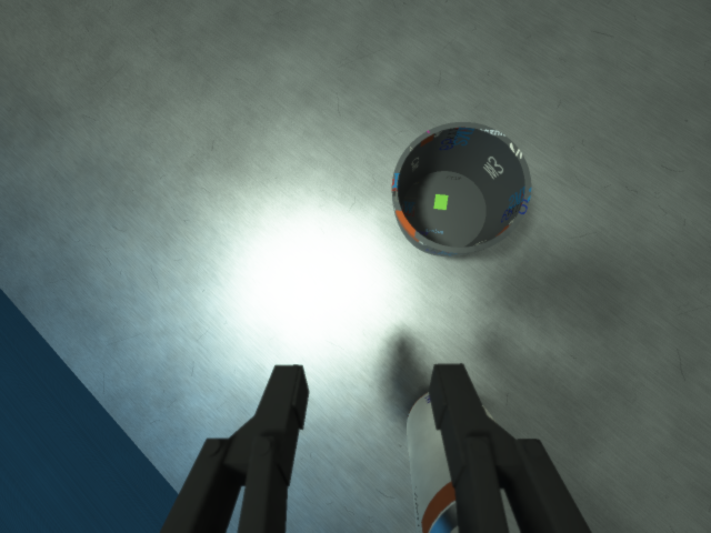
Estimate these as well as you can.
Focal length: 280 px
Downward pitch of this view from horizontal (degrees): 82
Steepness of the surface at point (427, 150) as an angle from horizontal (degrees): 87
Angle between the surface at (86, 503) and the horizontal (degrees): 90
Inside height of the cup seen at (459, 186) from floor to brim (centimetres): 5.7
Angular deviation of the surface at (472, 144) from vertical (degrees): 3
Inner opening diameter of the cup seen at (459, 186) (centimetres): 7.7
